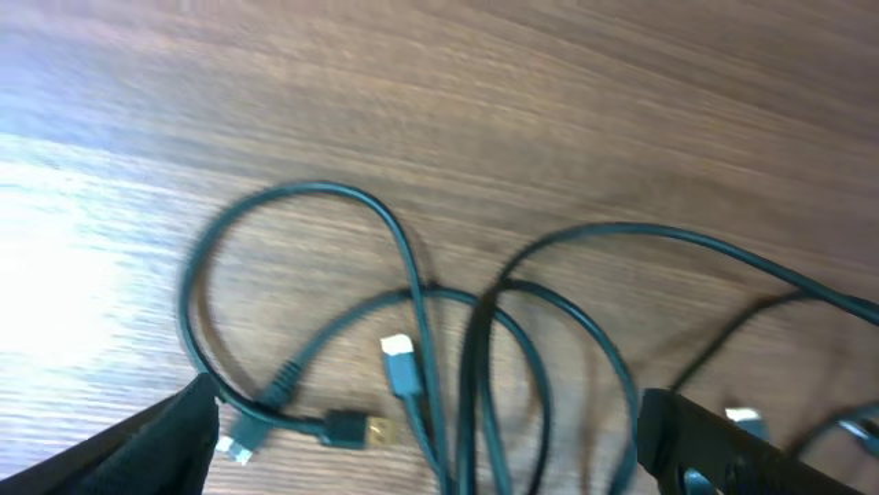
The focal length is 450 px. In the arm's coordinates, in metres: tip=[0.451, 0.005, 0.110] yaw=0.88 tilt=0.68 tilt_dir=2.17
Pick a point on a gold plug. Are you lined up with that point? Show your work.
Gold plug: pixel (360, 432)
Where the gripper would land if it went straight down: (379, 374)
Offset right in the image ≈ -0.008 m
Offset up in the image ≈ -0.023 m
Image right, in the arm's axes = (cos(yaw), sin(yaw)) = (cos(0.88), sin(0.88)) = (0.637, 0.771)
Image up, in the arm's axes = (-sin(yaw), cos(yaw)) = (-0.771, 0.637)
Move = offset right · image right + offset up · image up = -0.008 · (0.637, 0.771) + (-0.023) · (-0.771, 0.637) = (0.013, -0.021) m
Goal = tip + move = (0.451, 0.005) + (0.013, -0.021) = (0.464, -0.016) m
Distance to move = √(0.013² + (-0.021)²) = 0.025 m
Lined up (within 0.02 m)? 0.025 ≥ 0.02, so no
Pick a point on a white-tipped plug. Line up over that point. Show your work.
White-tipped plug: pixel (398, 349)
Where the gripper would land if it went straight down: (379, 374)
Offset right in the image ≈ 0.007 m
Offset up in the image ≈ 0.011 m
Image right, in the arm's axes = (cos(yaw), sin(yaw)) = (cos(0.88), sin(0.88)) = (0.637, 0.771)
Image up, in the arm's axes = (-sin(yaw), cos(yaw)) = (-0.771, 0.637)
Move = offset right · image right + offset up · image up = 0.007 · (0.637, 0.771) + 0.011 · (-0.771, 0.637) = (-0.004, 0.012) m
Goal = tip + move = (0.451, 0.005) + (-0.004, 0.012) = (0.447, 0.017) m
Distance to move = √((-0.004)² + 0.012²) = 0.013 m
Lined up to begin with (within 0.02 m)? 0.013 < 0.02, so yes
